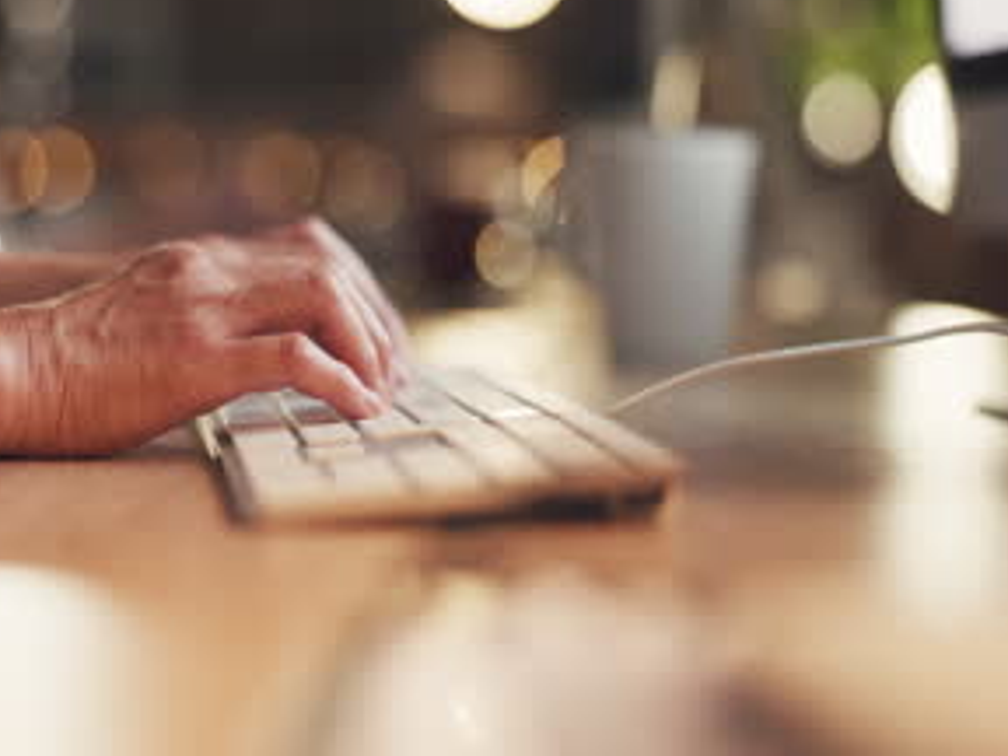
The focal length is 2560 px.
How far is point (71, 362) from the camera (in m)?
1.021
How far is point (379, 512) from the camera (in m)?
0.858
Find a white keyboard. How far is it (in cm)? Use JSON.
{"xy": [428, 453], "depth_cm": 92.9}
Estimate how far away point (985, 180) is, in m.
1.431
